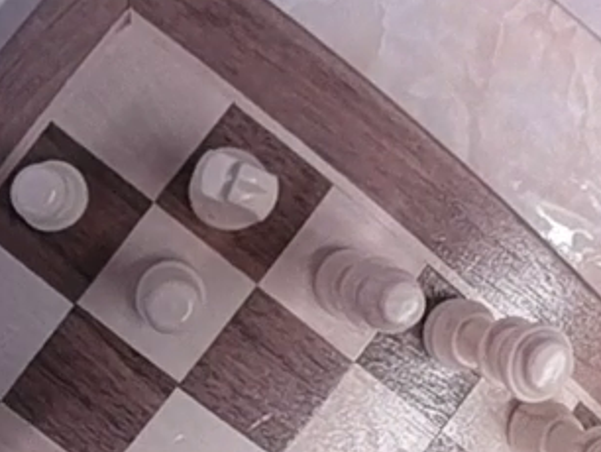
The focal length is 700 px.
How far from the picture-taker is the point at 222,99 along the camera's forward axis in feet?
0.525

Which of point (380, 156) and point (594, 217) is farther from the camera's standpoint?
point (594, 217)

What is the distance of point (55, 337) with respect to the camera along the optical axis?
152mm

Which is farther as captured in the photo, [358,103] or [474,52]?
[474,52]

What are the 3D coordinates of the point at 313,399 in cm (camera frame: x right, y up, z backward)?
(0.4, -4.2, -16.4)

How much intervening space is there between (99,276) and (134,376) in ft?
0.082

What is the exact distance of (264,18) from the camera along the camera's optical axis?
162mm

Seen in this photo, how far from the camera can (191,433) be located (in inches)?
6.23

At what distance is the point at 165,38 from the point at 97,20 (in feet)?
0.056

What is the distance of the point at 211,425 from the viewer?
0.159m

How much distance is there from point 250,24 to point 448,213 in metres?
0.067

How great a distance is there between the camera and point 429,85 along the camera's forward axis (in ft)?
0.646

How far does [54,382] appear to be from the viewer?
15.2 centimetres

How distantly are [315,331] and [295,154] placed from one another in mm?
42

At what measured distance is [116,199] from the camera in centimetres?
15.5

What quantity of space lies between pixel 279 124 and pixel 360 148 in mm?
20

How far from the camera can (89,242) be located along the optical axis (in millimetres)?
154

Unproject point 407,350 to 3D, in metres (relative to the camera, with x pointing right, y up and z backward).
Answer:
(0.027, -0.030, -0.169)

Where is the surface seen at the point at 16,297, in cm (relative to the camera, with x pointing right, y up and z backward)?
(-6.5, -1.7, -15.0)

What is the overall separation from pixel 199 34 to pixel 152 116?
0.023 m
